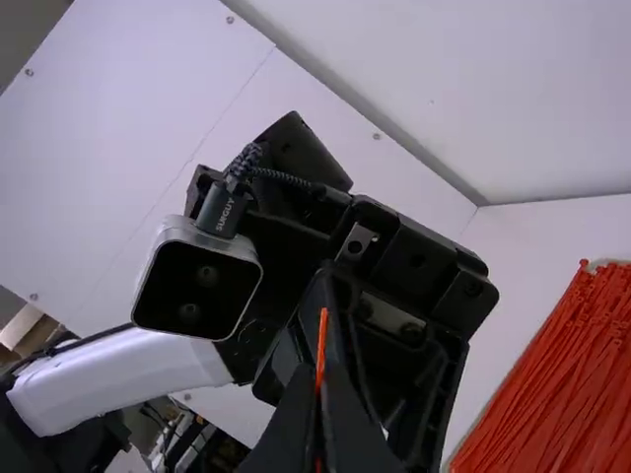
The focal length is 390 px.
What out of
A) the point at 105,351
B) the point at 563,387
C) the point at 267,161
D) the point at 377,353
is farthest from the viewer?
the point at 563,387

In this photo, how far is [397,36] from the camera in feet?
2.063

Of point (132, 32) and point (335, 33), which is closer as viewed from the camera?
point (335, 33)

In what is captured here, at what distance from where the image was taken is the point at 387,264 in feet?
0.508

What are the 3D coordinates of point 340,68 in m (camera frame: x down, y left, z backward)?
(-0.383, -0.053, -0.854)

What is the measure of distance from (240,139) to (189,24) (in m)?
0.268

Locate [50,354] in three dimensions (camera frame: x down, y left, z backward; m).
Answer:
(0.095, 0.223, -0.320)

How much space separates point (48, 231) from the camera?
0.808 meters

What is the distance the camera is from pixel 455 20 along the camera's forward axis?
1.705 ft

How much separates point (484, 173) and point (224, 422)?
2.599ft

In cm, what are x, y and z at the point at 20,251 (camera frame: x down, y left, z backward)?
(2.2, 62.3, -80.3)

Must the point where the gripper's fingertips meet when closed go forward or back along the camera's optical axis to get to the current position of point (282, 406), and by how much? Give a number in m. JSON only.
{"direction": "back", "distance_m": 0.025}

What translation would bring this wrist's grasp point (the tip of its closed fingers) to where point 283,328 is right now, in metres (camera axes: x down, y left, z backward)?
(0.003, 0.015, -0.071)

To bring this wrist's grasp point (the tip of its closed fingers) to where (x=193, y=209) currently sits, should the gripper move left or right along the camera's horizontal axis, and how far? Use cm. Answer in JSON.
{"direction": "left", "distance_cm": 5.1}

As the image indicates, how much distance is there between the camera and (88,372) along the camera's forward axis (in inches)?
11.31

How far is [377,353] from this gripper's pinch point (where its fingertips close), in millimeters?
52

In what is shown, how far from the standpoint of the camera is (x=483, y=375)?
55.6 centimetres

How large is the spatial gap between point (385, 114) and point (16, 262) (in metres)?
0.866

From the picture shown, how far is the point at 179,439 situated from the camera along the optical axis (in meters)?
1.692

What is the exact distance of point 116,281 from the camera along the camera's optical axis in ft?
2.713

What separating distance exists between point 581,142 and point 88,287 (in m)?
0.943

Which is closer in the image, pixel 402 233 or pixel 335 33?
pixel 402 233

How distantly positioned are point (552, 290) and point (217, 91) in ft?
2.434

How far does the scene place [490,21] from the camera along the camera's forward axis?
484 mm

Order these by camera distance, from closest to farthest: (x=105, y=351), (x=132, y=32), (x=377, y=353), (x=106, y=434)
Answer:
1. (x=377, y=353)
2. (x=105, y=351)
3. (x=106, y=434)
4. (x=132, y=32)

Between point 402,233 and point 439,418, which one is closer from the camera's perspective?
point 439,418

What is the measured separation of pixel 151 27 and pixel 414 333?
0.918m
